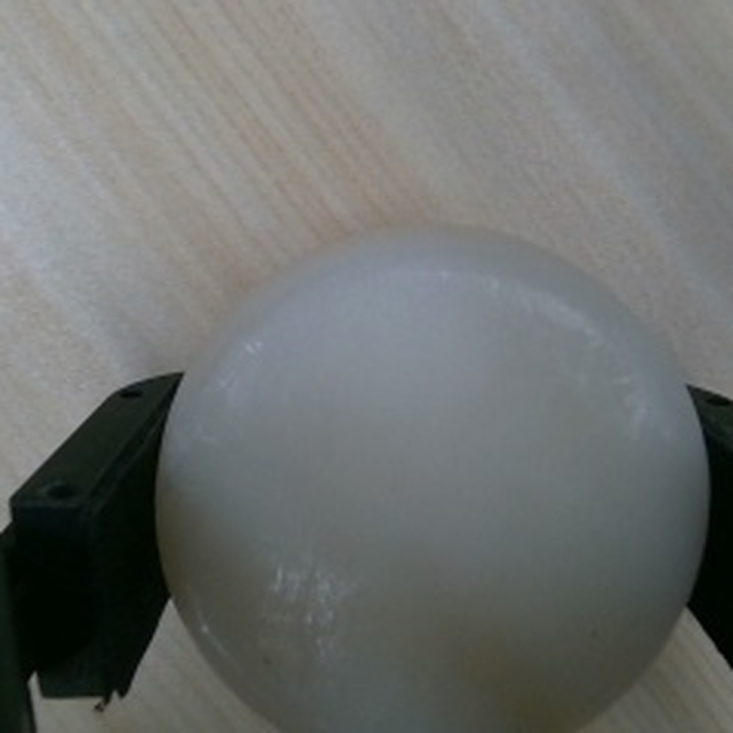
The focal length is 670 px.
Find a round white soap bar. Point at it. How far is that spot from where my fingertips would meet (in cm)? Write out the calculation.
Where the fingertips would meet: pixel (399, 404), depth ≈ 11.2 cm
Round white soap bar: pixel (435, 465), depth ≈ 7.1 cm
Ahead = object depth − fingertip depth = 7.1 − 11.2 = -4.1 cm
Right of the fingertips ≈ 0.1 cm
Down from the fingertips ≈ 0.4 cm
Distance = √(ahead² + right² + down²) = √((-4.1)² + 0.1² + 0.4²) = 4.1 cm
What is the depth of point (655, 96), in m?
0.101
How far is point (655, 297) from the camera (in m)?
0.105
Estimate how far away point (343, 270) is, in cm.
7.3
